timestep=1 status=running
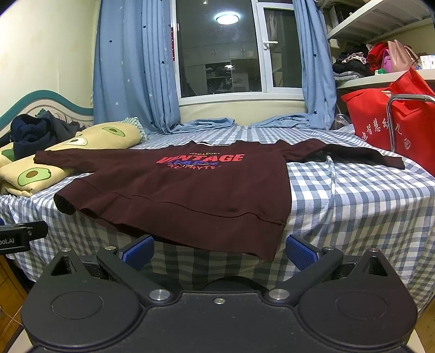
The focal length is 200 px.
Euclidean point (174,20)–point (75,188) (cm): 205
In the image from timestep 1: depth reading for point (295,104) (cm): 161
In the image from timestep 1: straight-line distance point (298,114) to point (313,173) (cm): 127
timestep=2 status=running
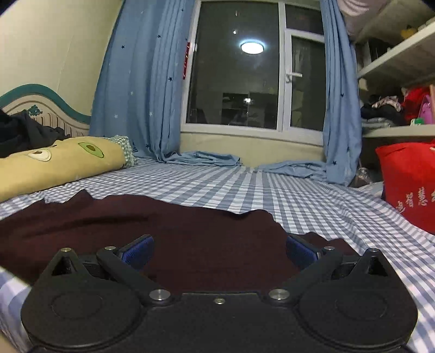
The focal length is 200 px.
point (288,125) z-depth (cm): 152
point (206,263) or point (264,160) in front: point (206,263)
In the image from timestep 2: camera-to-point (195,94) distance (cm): 164
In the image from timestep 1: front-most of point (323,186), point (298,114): point (323,186)
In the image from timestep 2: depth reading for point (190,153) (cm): 151
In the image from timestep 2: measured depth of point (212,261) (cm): 27
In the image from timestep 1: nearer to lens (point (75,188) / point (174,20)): point (75,188)
